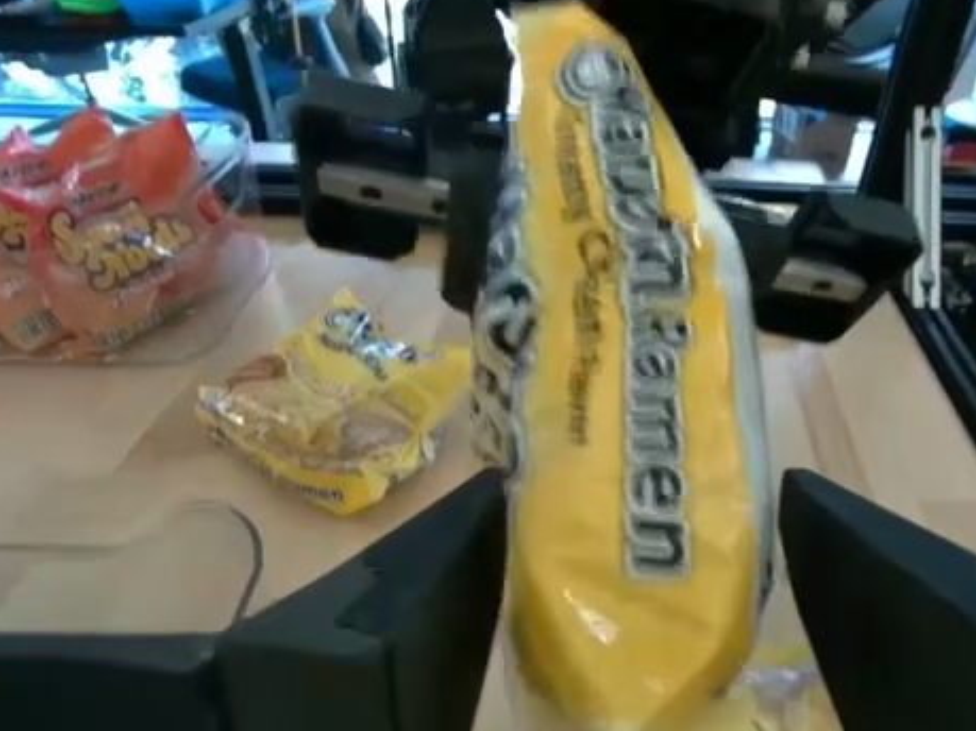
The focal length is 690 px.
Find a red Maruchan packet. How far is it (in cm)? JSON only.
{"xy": [126, 236], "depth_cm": 42.1}
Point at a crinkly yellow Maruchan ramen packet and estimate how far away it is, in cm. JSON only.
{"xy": [617, 381], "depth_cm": 9.4}
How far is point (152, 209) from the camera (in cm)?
43.4
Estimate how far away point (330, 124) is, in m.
0.17
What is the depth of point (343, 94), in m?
0.18
